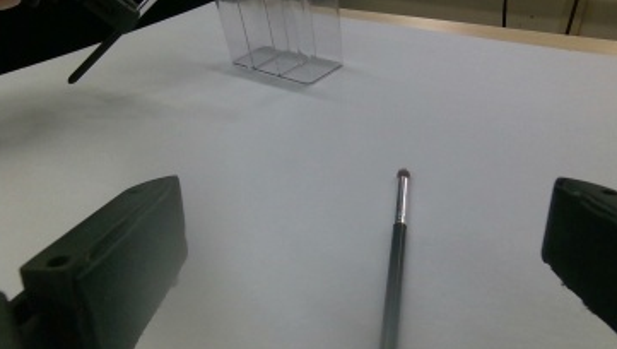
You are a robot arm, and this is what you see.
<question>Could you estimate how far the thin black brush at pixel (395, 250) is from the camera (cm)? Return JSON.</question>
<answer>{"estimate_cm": 19.5}</answer>
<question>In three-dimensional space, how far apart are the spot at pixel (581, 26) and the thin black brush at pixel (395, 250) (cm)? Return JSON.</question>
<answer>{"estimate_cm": 147.6}</answer>
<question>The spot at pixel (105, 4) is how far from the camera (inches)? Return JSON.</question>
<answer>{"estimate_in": 12.8}</answer>
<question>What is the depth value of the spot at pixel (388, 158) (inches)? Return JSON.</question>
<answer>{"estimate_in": 10.3}</answer>
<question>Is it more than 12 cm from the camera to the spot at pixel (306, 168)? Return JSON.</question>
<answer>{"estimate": true}</answer>
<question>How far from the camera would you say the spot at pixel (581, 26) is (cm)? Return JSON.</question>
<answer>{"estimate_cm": 121.8}</answer>
